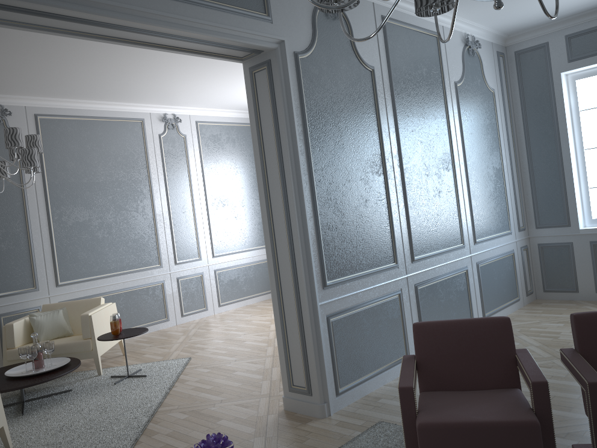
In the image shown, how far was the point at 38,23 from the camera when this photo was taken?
7.62ft

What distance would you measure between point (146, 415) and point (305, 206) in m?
1.77

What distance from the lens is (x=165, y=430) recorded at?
10.8 feet

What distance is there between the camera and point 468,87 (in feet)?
15.9

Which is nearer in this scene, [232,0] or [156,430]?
[232,0]

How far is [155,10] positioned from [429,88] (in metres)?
2.53

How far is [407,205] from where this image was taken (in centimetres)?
394

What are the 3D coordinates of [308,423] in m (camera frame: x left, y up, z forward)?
(-0.06, -1.15, 3.11)

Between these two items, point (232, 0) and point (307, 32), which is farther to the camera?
point (307, 32)

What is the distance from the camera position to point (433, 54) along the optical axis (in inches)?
174

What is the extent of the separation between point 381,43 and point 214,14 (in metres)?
1.53

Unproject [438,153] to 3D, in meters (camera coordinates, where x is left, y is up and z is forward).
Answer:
(-1.14, 0.57, 4.35)

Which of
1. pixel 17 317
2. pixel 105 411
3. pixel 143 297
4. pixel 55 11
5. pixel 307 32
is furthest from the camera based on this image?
pixel 143 297

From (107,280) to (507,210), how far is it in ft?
14.3

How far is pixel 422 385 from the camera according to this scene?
8.22 feet

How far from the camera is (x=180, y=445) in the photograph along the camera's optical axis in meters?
3.03

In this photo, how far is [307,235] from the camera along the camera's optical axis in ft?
10.4

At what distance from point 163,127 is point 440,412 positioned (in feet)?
18.0

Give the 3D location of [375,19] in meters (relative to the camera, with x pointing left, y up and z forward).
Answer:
(-0.56, 1.48, 3.85)

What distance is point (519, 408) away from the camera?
2096 millimetres

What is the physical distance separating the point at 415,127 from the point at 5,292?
4.23 m

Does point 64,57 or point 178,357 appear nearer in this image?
point 64,57

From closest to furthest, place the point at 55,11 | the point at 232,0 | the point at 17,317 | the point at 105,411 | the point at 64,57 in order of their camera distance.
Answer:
the point at 55,11 < the point at 232,0 < the point at 105,411 < the point at 64,57 < the point at 17,317
